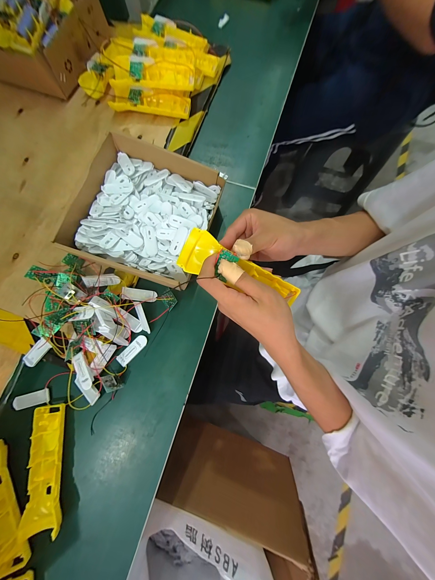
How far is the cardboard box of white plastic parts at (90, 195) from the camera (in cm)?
34.6
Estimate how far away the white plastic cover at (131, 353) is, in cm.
33.9
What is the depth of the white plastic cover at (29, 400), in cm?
32.3
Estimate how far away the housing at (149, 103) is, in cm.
41.6
